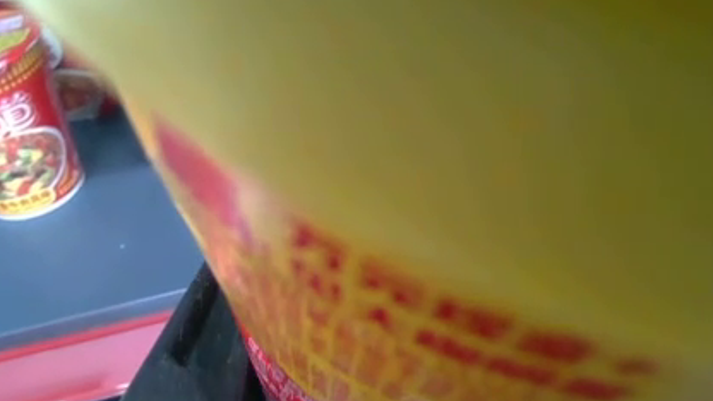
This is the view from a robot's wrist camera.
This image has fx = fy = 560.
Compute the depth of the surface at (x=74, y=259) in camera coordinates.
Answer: Approx. 33.0 centimetres
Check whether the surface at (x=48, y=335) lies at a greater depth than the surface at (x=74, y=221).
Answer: No
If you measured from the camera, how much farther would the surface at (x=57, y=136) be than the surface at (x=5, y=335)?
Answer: Approx. 5.7 centimetres
